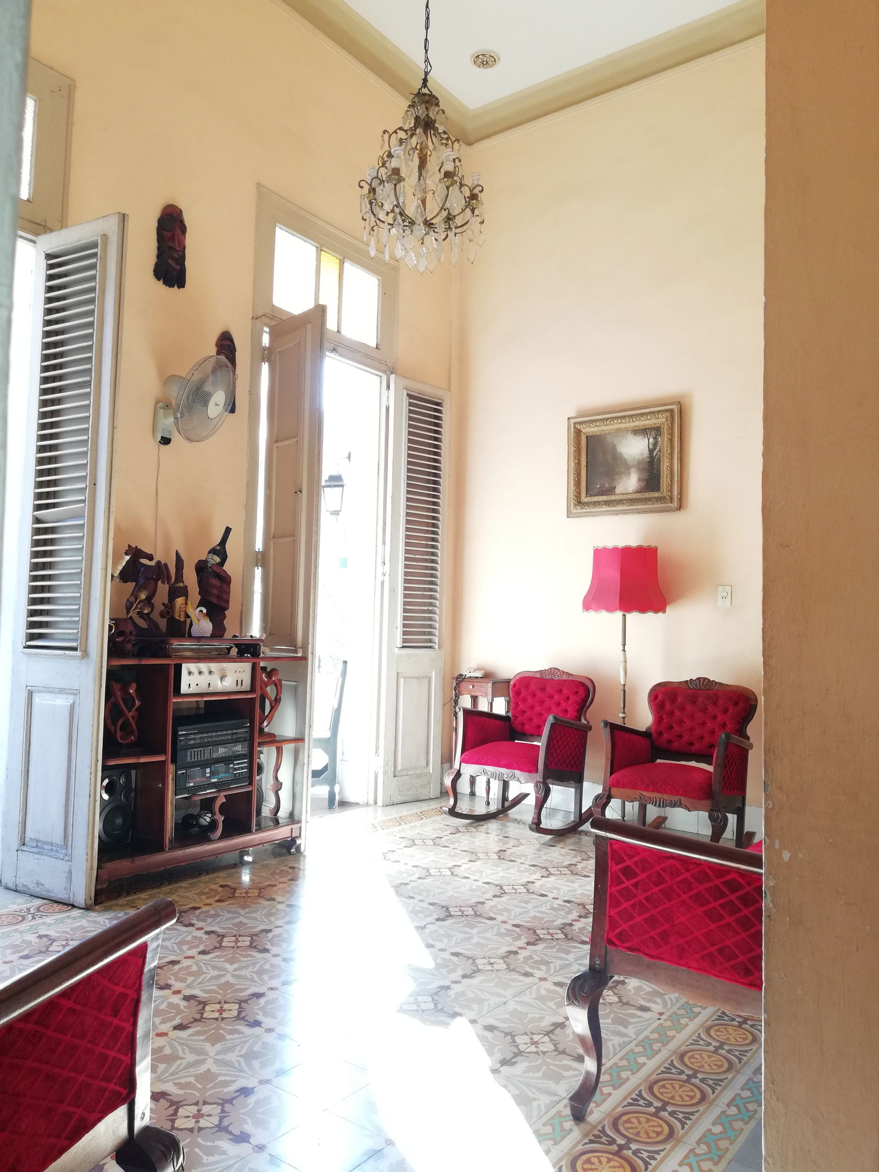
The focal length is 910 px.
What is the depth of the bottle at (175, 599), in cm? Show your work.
Opposite edges: (177, 551), (172, 637)
Physical span: about 38.1 cm
Span in pixels = sqrt((177 - 172)^2 + (637 - 551)^2) = 86 px
Depth = focal length * physical span / span in pixels = 910 * 38.1 / 86 = 403.2 cm
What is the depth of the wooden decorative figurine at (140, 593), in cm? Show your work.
Opposite edges: (140, 548), (140, 627)
Physical span: about 33.9 cm
Span in pixels = 627 - 548 = 79 px
Depth = focal length * physical span / span in pixels = 910 * 33.9 / 79 = 390.5 cm
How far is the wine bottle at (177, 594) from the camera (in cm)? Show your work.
Opposite edges: (178, 551), (174, 637)
Physical span: about 37.7 cm
Span in pixels = sqrt((178 - 174)^2 + (637 - 551)^2) = 86 px
Depth = focal length * physical span / span in pixels = 910 * 37.7 / 86 = 398.9 cm
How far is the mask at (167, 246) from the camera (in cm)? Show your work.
Opposite edges: (170, 203), (169, 287)
Physical span: about 40.4 cm
Span in pixels = sqrt((170 - 169)^2 + (287 - 203)^2) = 84 px
Depth = focal length * physical span / span in pixels = 910 * 40.4 / 84 = 437.7 cm
